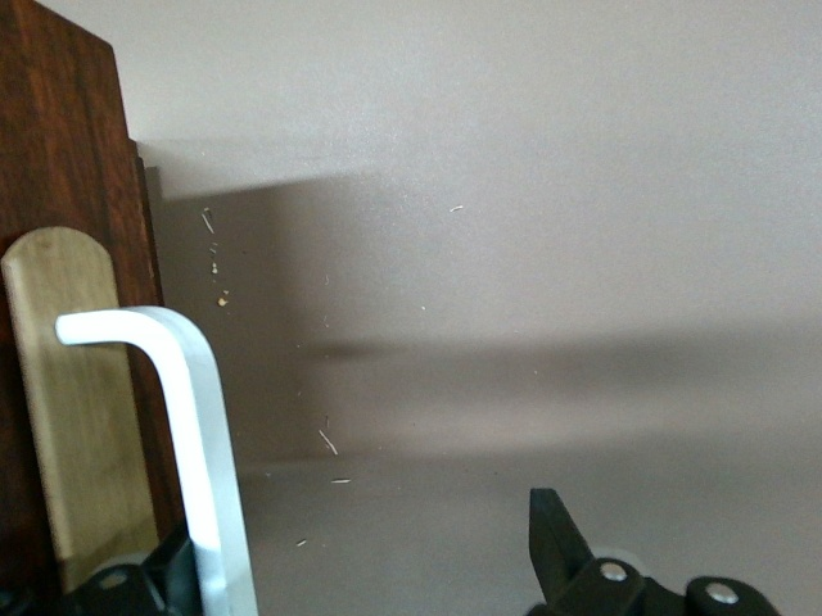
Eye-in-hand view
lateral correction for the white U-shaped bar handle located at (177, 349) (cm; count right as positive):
-4.2
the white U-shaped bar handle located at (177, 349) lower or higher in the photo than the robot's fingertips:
higher
